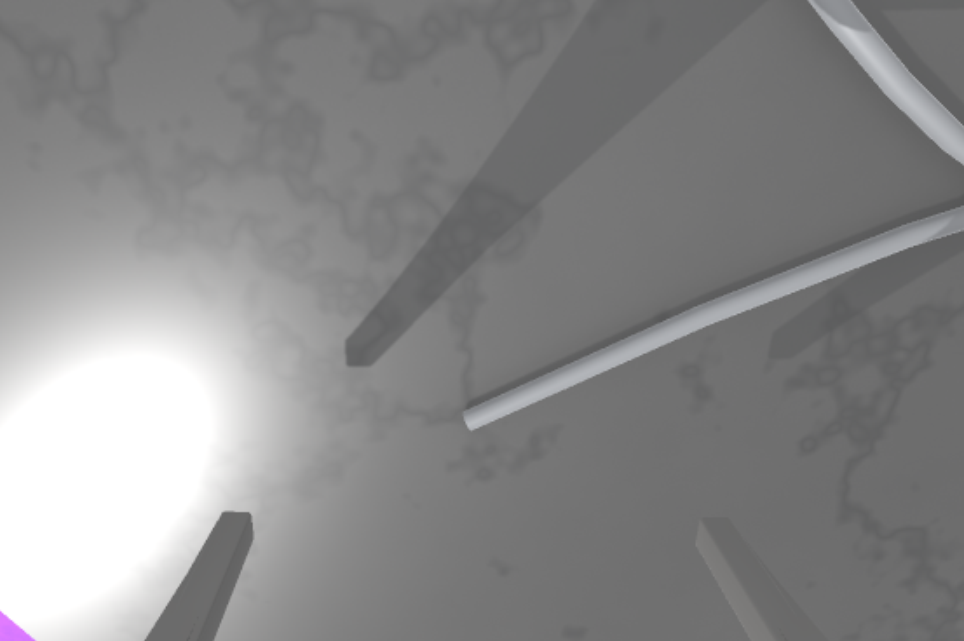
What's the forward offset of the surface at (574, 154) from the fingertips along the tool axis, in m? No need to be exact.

0.04 m.

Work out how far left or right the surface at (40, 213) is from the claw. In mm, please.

108 mm left.

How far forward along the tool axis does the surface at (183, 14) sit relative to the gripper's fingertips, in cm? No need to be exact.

3 cm.

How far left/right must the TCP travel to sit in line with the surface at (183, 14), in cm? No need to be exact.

7 cm left.

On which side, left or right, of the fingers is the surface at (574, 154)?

Right.

